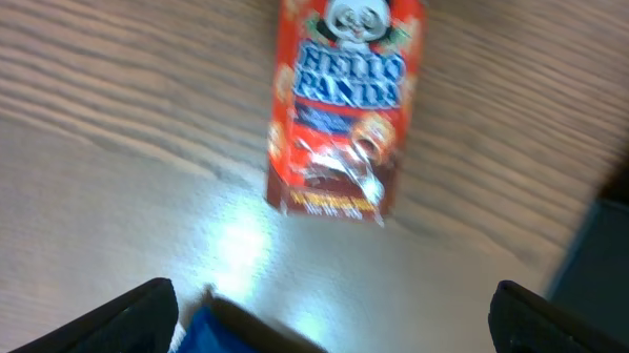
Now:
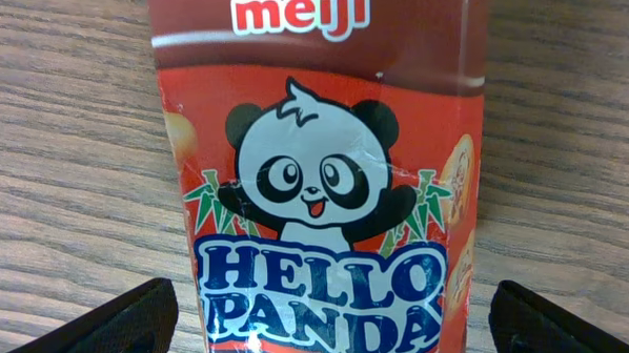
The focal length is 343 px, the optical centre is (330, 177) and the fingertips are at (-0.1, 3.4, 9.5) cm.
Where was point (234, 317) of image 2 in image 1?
[309, 87]
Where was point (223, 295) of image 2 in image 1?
[308, 74]
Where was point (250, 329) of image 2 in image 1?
[315, 96]
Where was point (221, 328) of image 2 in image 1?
[303, 91]
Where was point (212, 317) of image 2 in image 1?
[301, 84]
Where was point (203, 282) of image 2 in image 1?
[301, 64]
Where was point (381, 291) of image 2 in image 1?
[380, 73]
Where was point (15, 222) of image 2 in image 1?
[146, 57]
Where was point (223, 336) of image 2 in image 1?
[302, 96]
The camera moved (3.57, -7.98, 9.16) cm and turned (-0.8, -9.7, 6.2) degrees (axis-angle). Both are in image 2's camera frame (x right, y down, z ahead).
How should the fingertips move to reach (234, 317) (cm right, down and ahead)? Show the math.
In image 1: (309, 87)
Lens distortion: small
Corrected for the turn = (309, 87) rotated by (0.8, 9.7, -6.2) degrees = (357, 81)
Parallax in y = 81 - 317 = -236 px
Pixels from centre = 81 - 177 = -96 px
Depth = (focal length · move down - pixels from centre · move ahead) / parallax = (343 · (-7.98) - (-96) · 9.16) / (-236) = (-2737.14 - (-879.36)) / (-236) = -1857.78 / (-236) = 7.9 cm
Right of the camera = (x - centre x) · depth / focal length = (234 - 330) · 7.9 / 343 = -2.2 cm
Down from the camera = (y - centre y) · depth / focal length = (317 - 177) · 7.9 / 343 = 3.2 cm
From the fingertips = (right, down, depth) - fingertips = (-2.2, 3.2, 7.9) - (-0.1, 3.4, 9.5) = (-2.1, -0.2, -1.6) cm
Would the fingertips close on that exact spot? maybe
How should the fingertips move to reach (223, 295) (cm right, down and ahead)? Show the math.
In image 1: (308, 74)
Lens distortion: small
Corrected for the turn = (308, 74) rotated by (0.8, 9.7, -6.2) degrees = (355, 69)
Parallax in y = 69 - 295 = -226 px
Pixels from centre = 69 - 177 = -108 px
Depth = (focal length · move down - pixels from centre · move ahead) / parallax = (343 · (-7.98) - (-108) · 9.16) / (-226) = (-2737.14 - (-989.28)) / (-226) = -1747.86 / (-226) = 7.7 cm
Right of the camera = (x - centre x) · depth / focal length = (223 - 330) · 7.7 / 343 = -2.4 cm
Down from the camera = (y - centre y) · depth / focal length = (295 - 177) · 7.7 / 343 = 2.6 cm
From the fingertips = (right, down, depth) - fingertips = (-2.4, 2.6, 7.7) - (-0.1, 3.4, 9.5) = (-2.3, -0.8, -1.8) cm
Would the fingertips close on that exact spot? maybe
